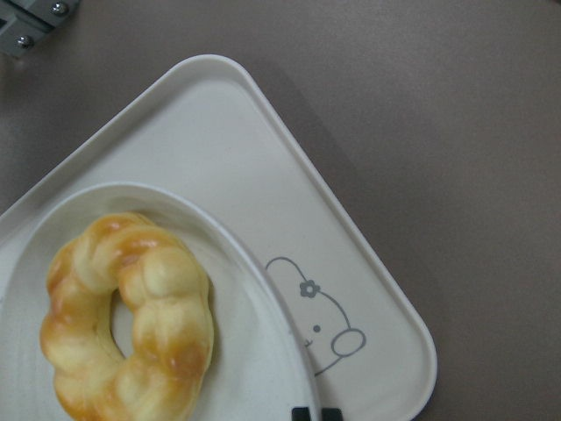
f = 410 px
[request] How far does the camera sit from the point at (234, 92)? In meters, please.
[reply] 0.237
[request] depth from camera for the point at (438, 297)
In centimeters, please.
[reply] 20.2
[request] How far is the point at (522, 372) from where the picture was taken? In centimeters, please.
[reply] 19.1
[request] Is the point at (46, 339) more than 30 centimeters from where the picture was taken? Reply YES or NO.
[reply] NO
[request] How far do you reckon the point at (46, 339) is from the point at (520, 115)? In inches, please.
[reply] 10.3
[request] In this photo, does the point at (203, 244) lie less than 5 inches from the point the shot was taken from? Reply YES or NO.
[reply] NO
